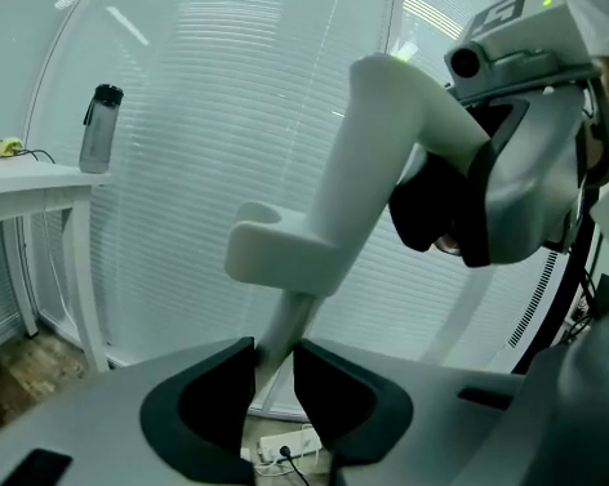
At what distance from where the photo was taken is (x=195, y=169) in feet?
1.34

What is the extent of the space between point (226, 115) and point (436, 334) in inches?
37.55

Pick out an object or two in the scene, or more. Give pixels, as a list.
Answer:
- handle [378, 150]
- power strip [288, 444]

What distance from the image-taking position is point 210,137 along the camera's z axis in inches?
15.56

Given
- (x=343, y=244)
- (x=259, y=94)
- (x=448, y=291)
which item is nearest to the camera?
(x=343, y=244)

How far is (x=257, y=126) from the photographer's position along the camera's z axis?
1.328ft

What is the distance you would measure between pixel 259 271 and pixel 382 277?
521mm

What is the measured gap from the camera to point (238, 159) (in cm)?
41.8

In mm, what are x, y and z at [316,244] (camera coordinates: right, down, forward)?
(4, 0, 69)

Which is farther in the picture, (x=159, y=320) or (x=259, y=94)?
(x=159, y=320)

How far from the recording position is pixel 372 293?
0.54 meters

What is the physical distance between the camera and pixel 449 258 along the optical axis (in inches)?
21.44

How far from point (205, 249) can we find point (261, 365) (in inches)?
17.18

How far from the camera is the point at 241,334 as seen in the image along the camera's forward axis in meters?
0.53

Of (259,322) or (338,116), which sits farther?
(259,322)

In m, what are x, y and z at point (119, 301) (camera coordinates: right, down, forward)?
(-0.604, 0.197, 0.461)

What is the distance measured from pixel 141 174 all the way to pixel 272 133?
35.9 centimetres

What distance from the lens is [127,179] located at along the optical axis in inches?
15.08
